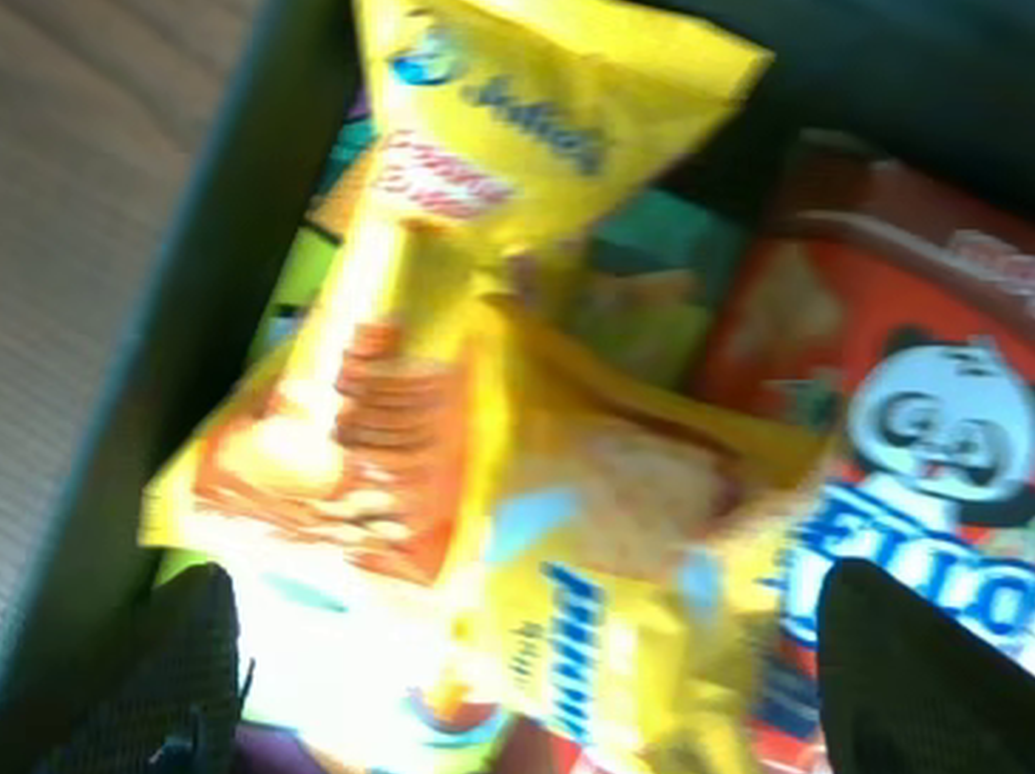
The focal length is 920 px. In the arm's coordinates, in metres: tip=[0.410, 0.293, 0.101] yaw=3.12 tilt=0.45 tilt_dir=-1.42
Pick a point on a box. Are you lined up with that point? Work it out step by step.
Box: pixel (1008, 12)
Going straight down, the gripper lands at: (537, 540)
Gap right in the image ≈ 0.060 m
Gap up in the image ≈ 0.072 m
Image right, in the arm's axes = (cos(yaw), sin(yaw)) = (cos(3.12), sin(3.12)) = (-1.000, 0.022)
Image up, in the arm's axes = (-sin(yaw), cos(yaw)) = (-0.022, -1.000)
Move = gap right × image right + gap up × image up = 0.060 × (-1.000, 0.022) + 0.072 × (-0.022, -1.000) = (-0.062, -0.071) m
Goal = tip + move = (0.410, 0.293) + (-0.062, -0.071) = (0.348, 0.222) m
Length of the move = √((-0.062)² + (-0.071)²) = 0.094 m
Lined up (within 0.02 m)? 0.094 ≥ 0.02, so no
